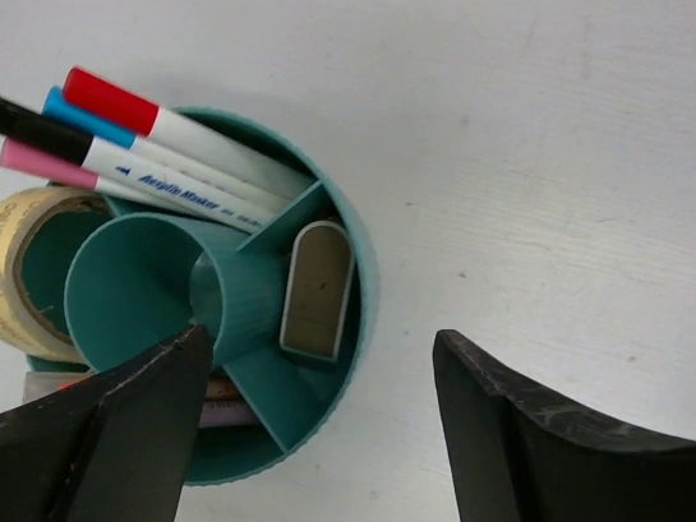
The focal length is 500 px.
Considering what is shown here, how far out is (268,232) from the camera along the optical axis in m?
0.20

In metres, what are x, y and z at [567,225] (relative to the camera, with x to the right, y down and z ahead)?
(0.113, -0.018, 0.260)

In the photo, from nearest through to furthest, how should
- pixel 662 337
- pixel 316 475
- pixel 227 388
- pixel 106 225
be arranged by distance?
pixel 106 225 → pixel 227 388 → pixel 662 337 → pixel 316 475

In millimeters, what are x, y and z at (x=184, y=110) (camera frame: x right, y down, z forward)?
(-63, -58, 195)

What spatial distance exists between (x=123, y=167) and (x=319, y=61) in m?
0.14

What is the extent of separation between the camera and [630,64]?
0.841 ft

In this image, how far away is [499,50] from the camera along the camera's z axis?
10.52 inches

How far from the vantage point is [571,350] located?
0.26 m

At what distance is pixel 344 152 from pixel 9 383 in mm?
262

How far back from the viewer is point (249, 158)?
21.1 cm

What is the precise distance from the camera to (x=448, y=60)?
271mm

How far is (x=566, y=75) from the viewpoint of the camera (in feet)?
0.86

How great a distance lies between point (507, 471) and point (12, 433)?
78 mm

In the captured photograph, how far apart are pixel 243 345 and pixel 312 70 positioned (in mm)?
168

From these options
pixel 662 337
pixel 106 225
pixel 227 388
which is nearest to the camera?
pixel 106 225

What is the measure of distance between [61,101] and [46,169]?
2.4cm

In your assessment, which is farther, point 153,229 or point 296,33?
point 296,33

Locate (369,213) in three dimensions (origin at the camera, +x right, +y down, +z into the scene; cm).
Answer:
(1.2, -2.6, 27.8)

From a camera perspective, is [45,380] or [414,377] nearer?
[45,380]

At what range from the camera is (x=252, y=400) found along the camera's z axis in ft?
0.62

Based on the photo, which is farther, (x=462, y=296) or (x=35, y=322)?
(x=462, y=296)

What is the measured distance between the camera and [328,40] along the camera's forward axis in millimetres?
283
